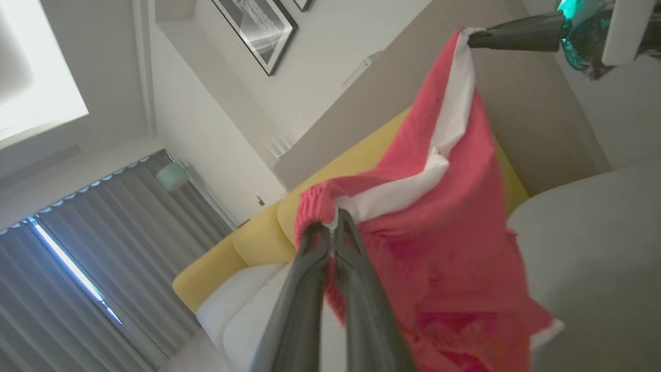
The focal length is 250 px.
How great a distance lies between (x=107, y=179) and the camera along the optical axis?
9.226ft

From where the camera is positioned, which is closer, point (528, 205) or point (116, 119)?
point (528, 205)

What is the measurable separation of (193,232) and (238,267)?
1108 mm

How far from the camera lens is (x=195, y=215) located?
3.198 meters

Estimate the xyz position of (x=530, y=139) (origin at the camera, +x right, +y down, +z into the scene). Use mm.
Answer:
(604, -175, 751)

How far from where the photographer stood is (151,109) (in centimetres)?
265.8

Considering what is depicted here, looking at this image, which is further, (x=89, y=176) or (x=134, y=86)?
(x=89, y=176)

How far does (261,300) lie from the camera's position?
1.137 m

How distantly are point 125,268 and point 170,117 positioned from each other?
5.629 feet

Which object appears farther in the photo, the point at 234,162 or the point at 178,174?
the point at 178,174

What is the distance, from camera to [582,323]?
0.278 metres

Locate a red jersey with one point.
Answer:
(443, 232)

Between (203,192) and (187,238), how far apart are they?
59.9 centimetres

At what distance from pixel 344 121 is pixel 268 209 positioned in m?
0.800

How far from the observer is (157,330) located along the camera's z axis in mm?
2677

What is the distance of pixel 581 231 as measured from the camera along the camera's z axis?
1.275 ft

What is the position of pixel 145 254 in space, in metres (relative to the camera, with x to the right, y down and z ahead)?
(-2.109, 0.656, 2.817)

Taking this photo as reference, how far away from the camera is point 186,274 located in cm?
229.9
